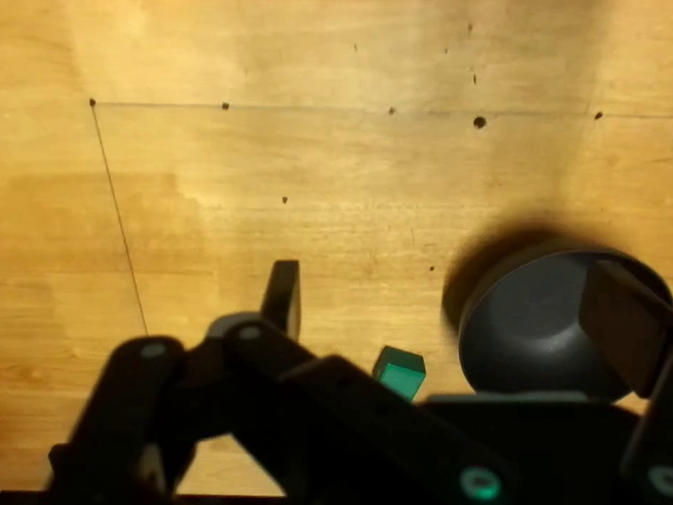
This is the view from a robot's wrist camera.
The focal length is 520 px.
So how far away from us is pixel (330, 385) in this picture in metres? Approx. 0.089 m
In this picture, how far from the camera is pixel (204, 150) in metres? Approx. 0.437 m
Please identify which of pixel (595, 265) and pixel (134, 135) is nearest the camera. Pixel (595, 265)
What's the depth of pixel (583, 326) in this frame in metres? Approx. 0.160 m
Give an estimate of the distance between pixel (330, 385) and pixel (183, 18). (in metres) Approx. 0.377 m
